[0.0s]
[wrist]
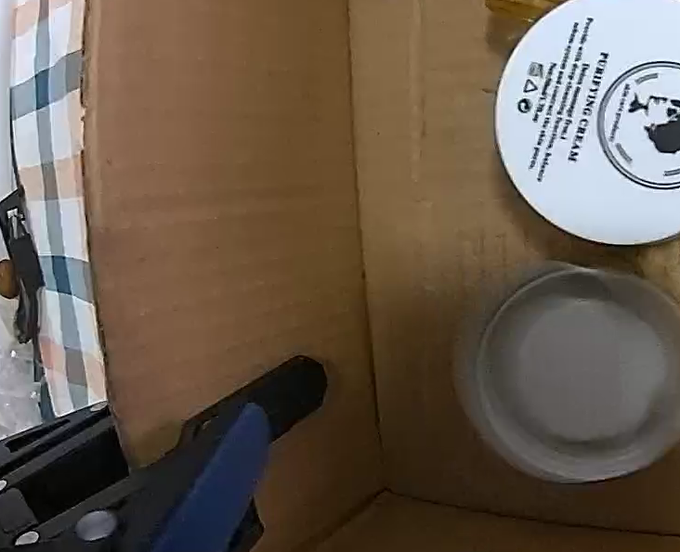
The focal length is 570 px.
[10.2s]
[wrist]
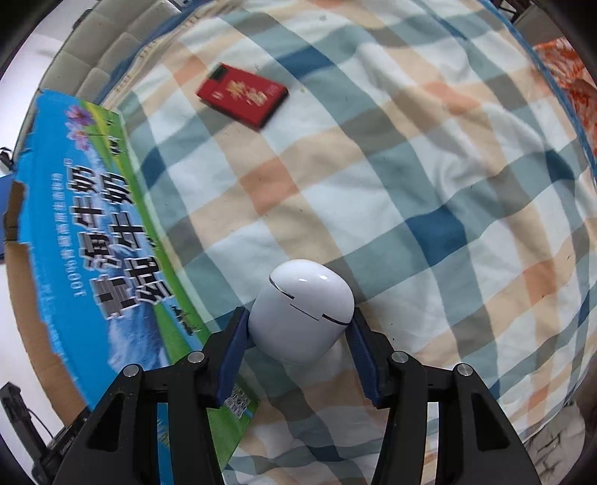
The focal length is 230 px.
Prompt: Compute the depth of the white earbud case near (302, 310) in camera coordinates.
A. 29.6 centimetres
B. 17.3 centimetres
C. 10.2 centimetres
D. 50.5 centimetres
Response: C

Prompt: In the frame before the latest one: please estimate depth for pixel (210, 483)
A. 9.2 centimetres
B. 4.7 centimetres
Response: A

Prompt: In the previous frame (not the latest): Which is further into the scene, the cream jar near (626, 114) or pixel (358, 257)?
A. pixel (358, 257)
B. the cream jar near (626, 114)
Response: A

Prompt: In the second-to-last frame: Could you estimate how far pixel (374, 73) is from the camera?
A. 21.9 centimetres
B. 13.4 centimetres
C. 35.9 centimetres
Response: A

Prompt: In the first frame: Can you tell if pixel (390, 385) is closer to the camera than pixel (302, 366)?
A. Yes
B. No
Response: B

